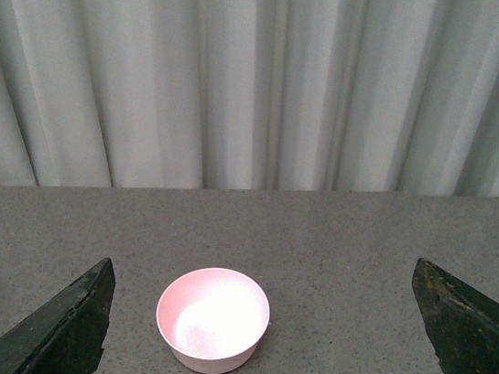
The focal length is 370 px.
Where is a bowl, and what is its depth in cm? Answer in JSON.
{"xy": [212, 311], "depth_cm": 44.3}
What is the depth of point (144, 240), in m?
0.563
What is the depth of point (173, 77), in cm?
58.3
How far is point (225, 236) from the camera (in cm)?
57.1
